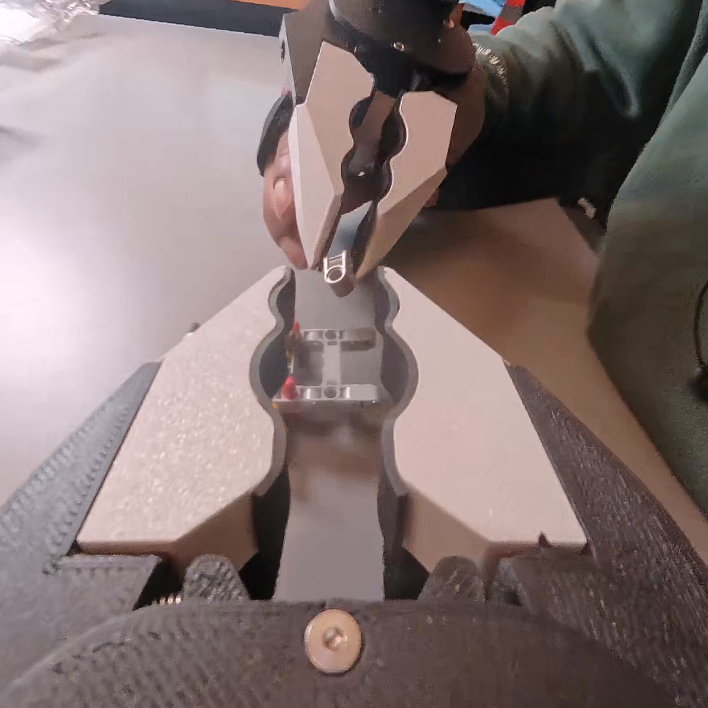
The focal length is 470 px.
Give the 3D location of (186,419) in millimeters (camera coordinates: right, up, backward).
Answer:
(-29, -11, -82)

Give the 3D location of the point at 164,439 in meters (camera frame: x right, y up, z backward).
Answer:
(-0.031, -0.014, -0.079)

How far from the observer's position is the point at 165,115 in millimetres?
383

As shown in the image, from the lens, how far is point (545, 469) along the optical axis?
7.7 cm

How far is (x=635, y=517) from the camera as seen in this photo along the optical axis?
7.1 centimetres

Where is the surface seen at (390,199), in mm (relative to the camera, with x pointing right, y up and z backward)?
(13, 56, -167)

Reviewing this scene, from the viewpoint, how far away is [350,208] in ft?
0.819

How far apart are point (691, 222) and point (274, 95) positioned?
1.235 feet

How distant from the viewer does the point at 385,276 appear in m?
0.124

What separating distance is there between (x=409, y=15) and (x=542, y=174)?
209mm

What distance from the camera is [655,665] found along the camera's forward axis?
0.184ft

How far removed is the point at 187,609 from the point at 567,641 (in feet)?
0.135

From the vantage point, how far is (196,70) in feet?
1.515

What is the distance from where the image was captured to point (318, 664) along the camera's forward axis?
0.052 meters

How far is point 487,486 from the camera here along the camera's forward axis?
74mm
